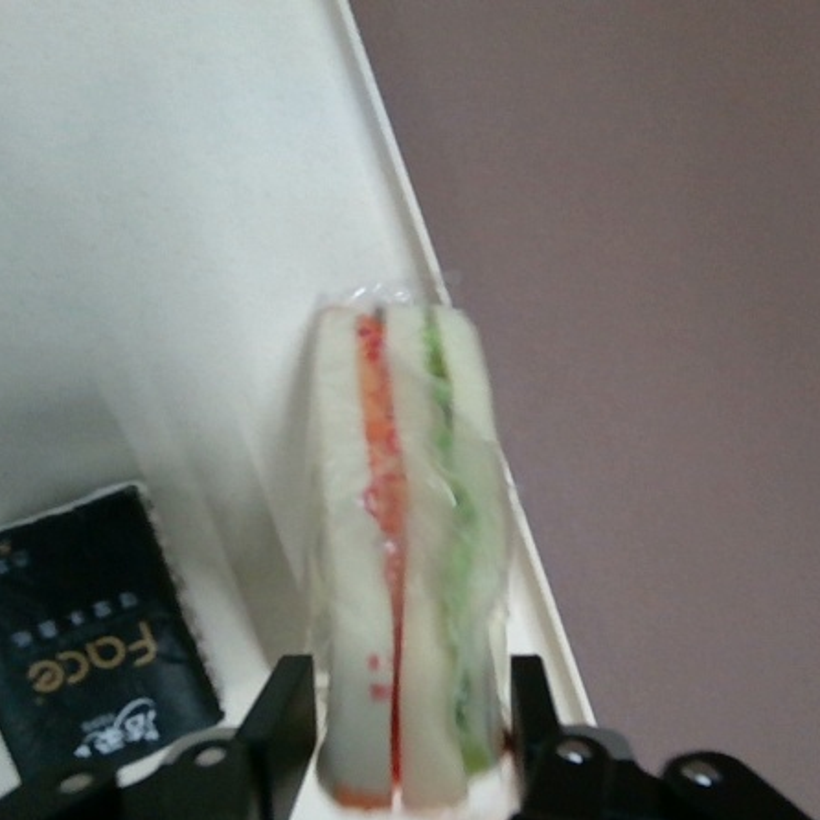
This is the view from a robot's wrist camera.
Distance and direction, both horizontal and vertical, from the gripper's aim to the sandwich (millimetres)? Reply in plain English. 2 millimetres to the left and 26 millimetres up in the gripper's frame.
gripper pushed 80 millimetres where it points... still short of the black packet? No
Side offset from my fingertips to the black packet (millimetres)? Tell me briefly. Approximately 95 millimetres to the left.
How far into the scene is the sandwich, counting from the camera (millimetres)? Answer in a sentence. The sandwich sits about 166 millimetres away.
